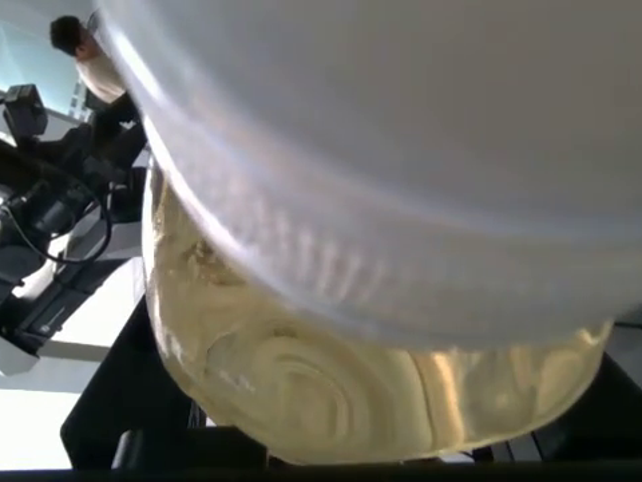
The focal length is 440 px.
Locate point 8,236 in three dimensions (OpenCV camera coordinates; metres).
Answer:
(-0.370, -0.006, 0.489)

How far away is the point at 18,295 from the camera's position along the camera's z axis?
20.88 inches

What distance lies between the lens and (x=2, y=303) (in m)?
0.53

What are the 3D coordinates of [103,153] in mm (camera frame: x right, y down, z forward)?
(-254, -103, 491)

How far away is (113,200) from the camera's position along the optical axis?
20.08 inches

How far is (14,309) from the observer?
531mm

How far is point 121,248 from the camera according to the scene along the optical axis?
20.94 inches

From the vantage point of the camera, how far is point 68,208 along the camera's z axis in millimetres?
493

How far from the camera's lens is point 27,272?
51.3 cm

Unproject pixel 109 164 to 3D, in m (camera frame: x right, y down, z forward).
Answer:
(-0.248, -0.090, 0.492)

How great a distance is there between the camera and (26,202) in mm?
479

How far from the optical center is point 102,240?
20.53 inches
